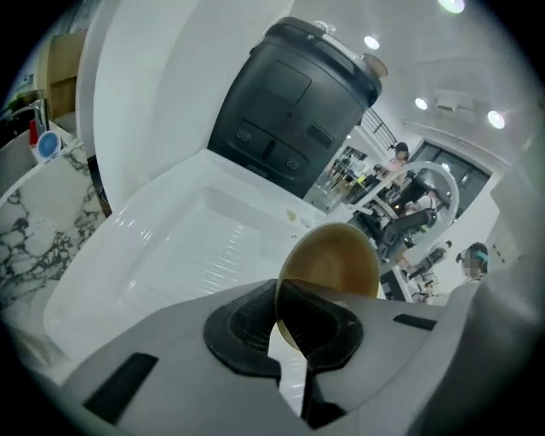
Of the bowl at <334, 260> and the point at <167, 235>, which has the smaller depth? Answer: The bowl at <334, 260>.
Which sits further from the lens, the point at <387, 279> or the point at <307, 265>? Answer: The point at <387, 279>.
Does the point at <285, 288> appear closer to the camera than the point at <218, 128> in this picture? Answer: Yep.
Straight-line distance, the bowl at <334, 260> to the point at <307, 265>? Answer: 0.033 meters.
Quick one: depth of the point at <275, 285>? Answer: 0.097 meters.
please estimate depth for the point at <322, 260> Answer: 0.136 meters.
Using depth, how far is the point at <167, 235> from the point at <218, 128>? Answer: 0.471 meters.
